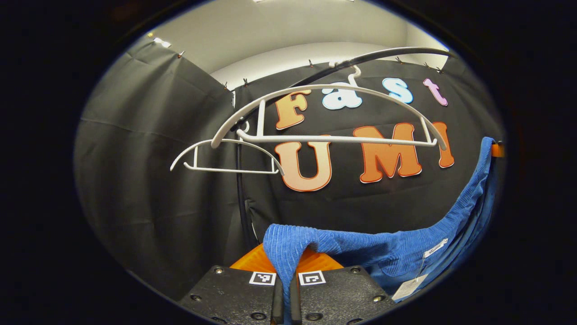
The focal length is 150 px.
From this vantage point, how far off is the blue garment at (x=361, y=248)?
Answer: Depth: 11.3 cm.
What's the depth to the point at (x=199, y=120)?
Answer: I'd say 69.3 cm.
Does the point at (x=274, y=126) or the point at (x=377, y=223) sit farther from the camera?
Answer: My answer is the point at (x=274, y=126).
